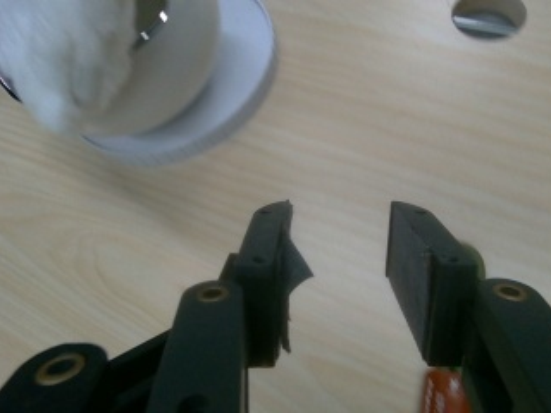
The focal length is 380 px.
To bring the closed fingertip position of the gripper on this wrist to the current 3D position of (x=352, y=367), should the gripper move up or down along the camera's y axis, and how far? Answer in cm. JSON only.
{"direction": "down", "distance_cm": 7.7}

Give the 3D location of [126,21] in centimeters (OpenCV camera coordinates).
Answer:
(-5.6, -7.1, 14.7)

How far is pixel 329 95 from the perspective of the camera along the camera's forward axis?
257 millimetres

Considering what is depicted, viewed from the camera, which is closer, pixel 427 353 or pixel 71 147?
pixel 427 353

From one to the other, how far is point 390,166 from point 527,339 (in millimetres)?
182

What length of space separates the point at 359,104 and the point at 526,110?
104 mm

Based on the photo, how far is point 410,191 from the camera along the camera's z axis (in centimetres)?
21.8

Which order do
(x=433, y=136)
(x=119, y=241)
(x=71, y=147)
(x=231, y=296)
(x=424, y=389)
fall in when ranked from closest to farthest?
1. (x=231, y=296)
2. (x=424, y=389)
3. (x=433, y=136)
4. (x=119, y=241)
5. (x=71, y=147)

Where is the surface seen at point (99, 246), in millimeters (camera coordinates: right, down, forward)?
(-114, 26, 253)

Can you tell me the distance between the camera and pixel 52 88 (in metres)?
0.161

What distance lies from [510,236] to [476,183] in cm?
3.6

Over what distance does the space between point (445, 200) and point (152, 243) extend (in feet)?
0.598

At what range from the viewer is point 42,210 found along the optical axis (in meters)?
0.275

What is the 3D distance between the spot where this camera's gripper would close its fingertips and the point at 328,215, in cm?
11.4

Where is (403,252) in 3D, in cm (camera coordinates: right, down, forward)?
(3.1, 1.1, 8.7)

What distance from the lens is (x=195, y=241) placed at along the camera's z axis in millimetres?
239

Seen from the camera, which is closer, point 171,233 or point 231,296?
point 231,296

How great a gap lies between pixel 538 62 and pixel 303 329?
0.227 meters

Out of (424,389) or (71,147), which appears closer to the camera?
(424,389)

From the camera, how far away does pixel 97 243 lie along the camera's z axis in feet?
0.835

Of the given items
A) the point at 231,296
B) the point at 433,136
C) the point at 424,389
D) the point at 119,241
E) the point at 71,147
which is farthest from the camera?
the point at 71,147

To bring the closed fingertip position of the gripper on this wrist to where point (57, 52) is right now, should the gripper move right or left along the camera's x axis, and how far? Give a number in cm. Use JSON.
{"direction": "left", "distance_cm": 9.9}

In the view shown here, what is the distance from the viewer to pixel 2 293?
25.6 cm

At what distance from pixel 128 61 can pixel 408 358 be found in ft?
0.635

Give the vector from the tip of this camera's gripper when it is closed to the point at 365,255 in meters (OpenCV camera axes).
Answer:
(0.034, 0.022, 0.099)

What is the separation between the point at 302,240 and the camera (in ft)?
0.731

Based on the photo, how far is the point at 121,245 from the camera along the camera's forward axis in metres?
0.250
